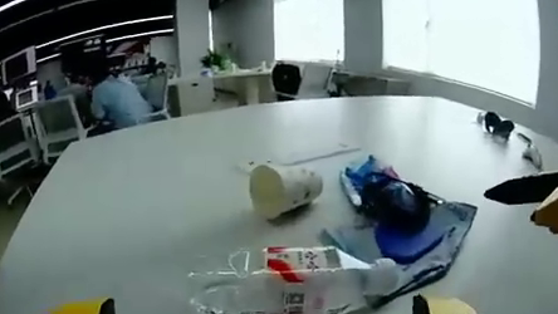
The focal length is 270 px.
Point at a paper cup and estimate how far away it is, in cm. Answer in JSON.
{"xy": [283, 190], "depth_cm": 30.9}
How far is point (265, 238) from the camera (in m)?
0.312
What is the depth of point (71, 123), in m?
1.826
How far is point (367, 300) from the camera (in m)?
0.216
